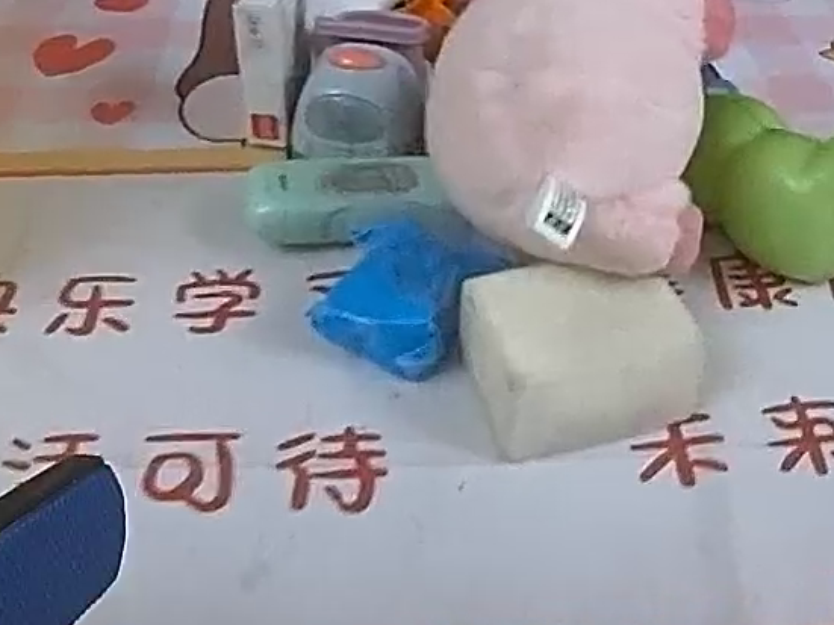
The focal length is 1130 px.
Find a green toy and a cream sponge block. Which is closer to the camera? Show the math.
Green toy: at (789, 182), depth ≈ 31.5 cm
Cream sponge block: at (580, 363), depth ≈ 26.7 cm
Depths: 26.7 < 31.5
Closer to the camera: cream sponge block
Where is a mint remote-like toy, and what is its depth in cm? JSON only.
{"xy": [342, 200], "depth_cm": 32.9}
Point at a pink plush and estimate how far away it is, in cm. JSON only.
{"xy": [569, 114], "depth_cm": 26.7}
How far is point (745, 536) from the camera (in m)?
0.259
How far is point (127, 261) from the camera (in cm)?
32.9
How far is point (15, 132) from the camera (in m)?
0.381
